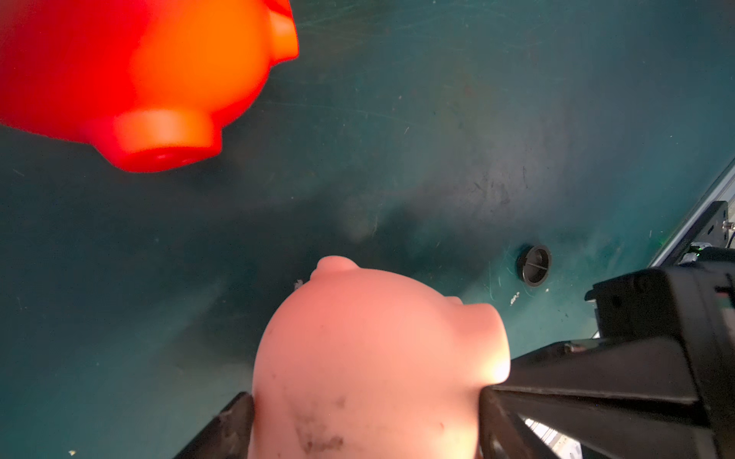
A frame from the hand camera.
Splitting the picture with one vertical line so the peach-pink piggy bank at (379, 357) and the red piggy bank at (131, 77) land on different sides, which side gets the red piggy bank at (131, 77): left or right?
left
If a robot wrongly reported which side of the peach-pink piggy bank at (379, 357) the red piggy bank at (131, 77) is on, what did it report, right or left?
right
